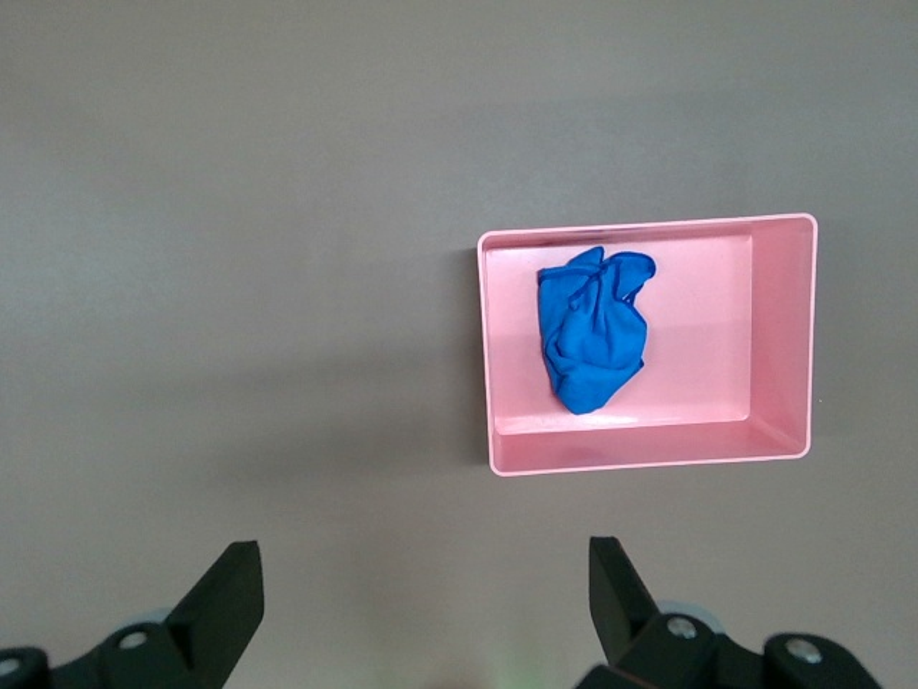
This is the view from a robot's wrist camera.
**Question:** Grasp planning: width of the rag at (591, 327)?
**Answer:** 11.6 cm

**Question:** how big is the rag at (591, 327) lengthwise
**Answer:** 17.7 cm

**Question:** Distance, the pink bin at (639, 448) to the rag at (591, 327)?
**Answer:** 13.9 cm

